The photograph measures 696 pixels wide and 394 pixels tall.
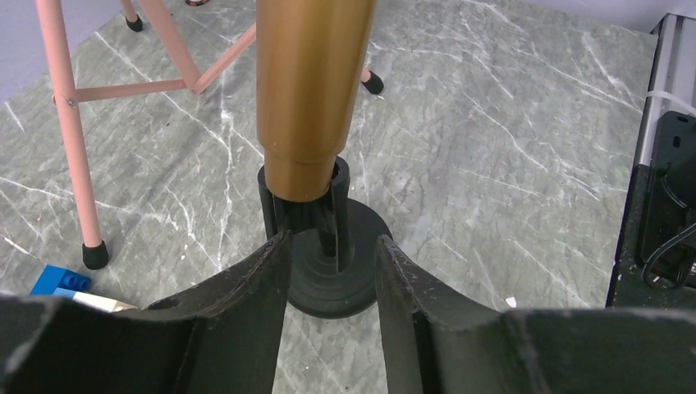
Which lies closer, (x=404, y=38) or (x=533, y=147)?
(x=533, y=147)

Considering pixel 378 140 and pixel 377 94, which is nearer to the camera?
pixel 378 140

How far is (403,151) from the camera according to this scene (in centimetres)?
38.8

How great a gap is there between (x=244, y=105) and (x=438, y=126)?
0.763ft

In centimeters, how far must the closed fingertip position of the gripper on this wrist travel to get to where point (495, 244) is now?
23.8

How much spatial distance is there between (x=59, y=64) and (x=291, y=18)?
0.827ft

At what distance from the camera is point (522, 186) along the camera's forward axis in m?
0.36

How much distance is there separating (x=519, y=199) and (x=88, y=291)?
42.4cm

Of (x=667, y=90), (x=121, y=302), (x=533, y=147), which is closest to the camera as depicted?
(x=121, y=302)

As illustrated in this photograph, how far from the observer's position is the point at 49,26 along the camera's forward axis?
0.24 m

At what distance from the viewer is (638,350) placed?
0.03 meters

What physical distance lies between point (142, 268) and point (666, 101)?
59.7cm

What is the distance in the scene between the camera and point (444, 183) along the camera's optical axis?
36.8 centimetres

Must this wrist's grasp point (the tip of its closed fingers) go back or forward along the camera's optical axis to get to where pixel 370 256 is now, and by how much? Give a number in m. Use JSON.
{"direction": "forward", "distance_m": 0.173}

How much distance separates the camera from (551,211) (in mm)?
348

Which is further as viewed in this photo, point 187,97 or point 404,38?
point 404,38

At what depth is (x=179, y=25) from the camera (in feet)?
1.66

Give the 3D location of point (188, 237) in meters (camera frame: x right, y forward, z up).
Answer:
(-0.157, 0.349, -0.038)

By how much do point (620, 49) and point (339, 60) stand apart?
0.52 metres

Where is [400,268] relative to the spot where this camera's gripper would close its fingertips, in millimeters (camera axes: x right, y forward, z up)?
(21, -47, -3)

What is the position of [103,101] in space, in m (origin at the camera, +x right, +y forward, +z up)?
(-0.306, 0.441, 0.123)

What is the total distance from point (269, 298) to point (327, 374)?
217 mm

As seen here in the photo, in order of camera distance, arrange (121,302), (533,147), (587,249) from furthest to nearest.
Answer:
(533,147) > (587,249) > (121,302)

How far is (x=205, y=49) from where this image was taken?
479mm

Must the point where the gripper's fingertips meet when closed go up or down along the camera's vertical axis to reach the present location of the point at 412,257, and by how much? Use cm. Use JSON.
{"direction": "down", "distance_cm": 3.7}

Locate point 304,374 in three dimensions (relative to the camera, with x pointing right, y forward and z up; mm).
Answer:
(-34, 288, -143)

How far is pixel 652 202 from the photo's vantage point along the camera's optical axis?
0.34 metres
